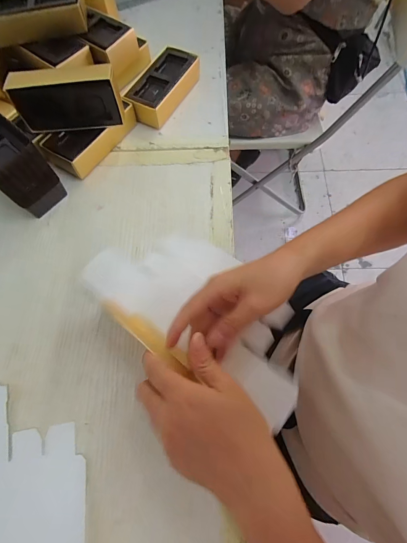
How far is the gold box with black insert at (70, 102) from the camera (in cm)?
33.1
